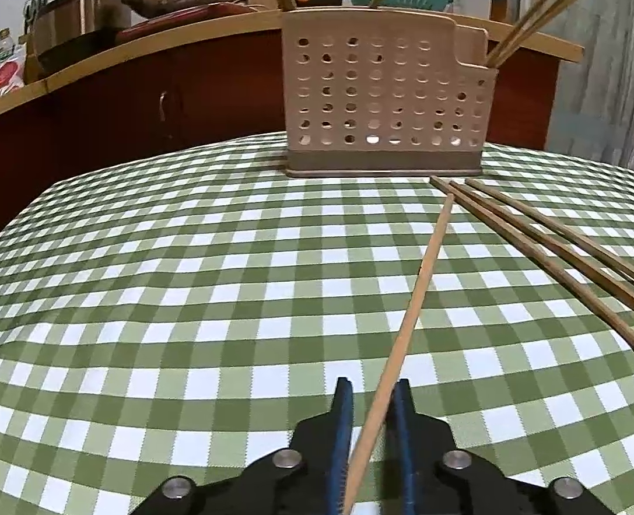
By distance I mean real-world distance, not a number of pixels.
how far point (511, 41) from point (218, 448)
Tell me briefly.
The distance of point (511, 41) from point (218, 448) is about 33 centimetres.

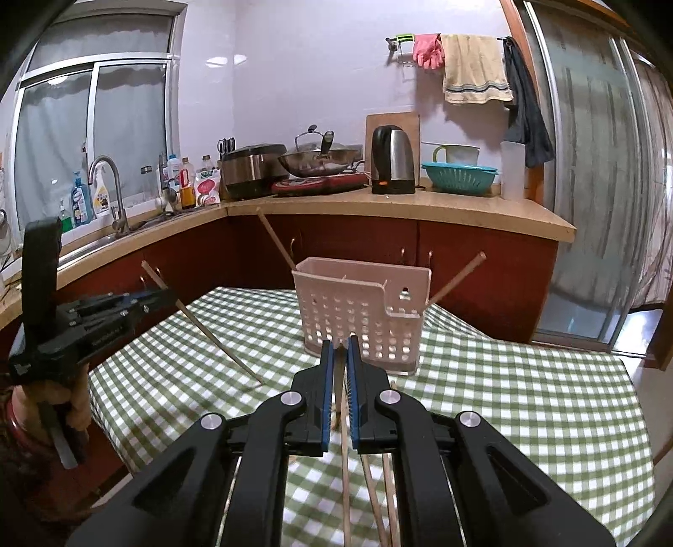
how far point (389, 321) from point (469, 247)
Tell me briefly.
The distance of point (389, 321) from point (469, 247) is about 38 centimetres.

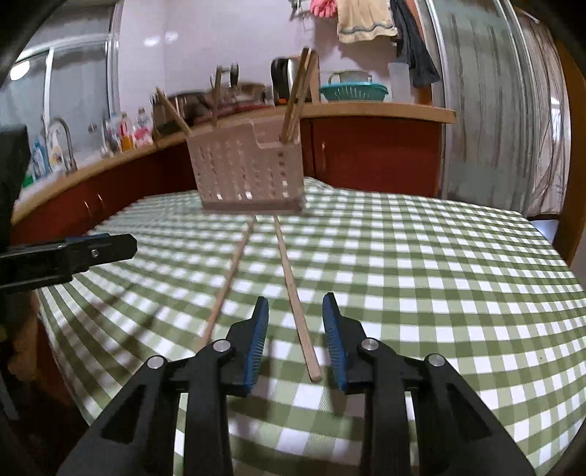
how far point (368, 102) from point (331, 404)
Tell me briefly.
The distance of point (368, 102) from point (331, 404) is about 61 centimetres.

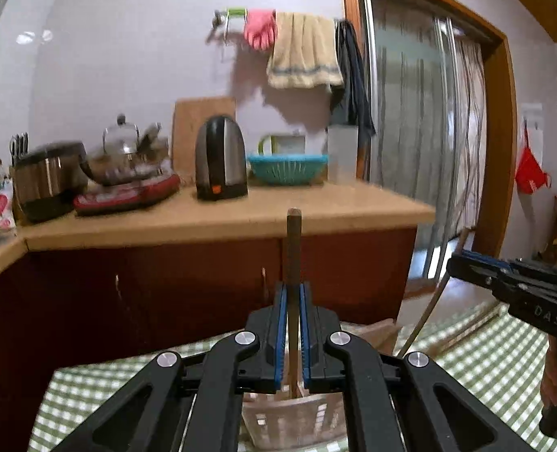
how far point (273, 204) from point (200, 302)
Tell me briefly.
The distance of point (273, 204) from point (200, 302) is about 29 centimetres.

